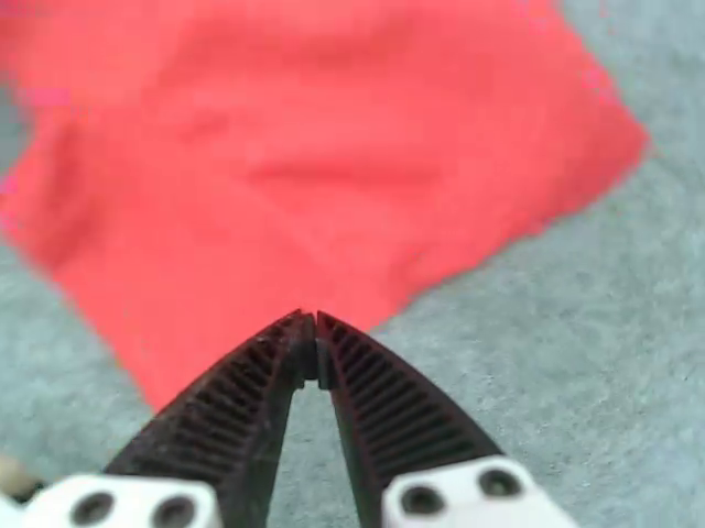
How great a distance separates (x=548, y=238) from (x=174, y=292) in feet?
0.496

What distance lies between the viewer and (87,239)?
182mm

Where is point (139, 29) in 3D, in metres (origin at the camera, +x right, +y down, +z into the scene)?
(-0.066, -0.074, 0.162)

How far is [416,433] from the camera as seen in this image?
9.0cm

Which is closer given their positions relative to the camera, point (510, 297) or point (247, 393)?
point (247, 393)

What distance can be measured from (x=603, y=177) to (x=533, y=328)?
69 mm

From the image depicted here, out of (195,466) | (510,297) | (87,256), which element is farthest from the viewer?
(510,297)

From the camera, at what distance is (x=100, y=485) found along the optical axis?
0.075 metres

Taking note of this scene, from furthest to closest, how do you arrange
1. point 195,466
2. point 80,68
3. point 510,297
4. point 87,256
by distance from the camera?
1. point 510,297
2. point 87,256
3. point 80,68
4. point 195,466

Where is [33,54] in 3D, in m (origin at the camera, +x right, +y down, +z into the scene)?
(-0.100, -0.065, 0.160)

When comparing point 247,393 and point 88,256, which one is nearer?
point 247,393

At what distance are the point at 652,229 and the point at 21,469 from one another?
0.936 feet

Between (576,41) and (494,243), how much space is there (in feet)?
0.260

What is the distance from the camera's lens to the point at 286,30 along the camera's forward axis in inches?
6.59

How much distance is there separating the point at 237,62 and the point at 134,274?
86mm

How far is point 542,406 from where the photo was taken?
237 millimetres

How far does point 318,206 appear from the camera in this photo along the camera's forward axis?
0.622 feet

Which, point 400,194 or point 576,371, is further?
point 576,371

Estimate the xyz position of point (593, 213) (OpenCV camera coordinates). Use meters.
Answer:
(0.101, -0.018, 0.206)

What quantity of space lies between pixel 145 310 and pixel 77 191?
0.165 feet

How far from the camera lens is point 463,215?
19.8 cm

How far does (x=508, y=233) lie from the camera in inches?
8.01

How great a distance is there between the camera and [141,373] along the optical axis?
204 mm
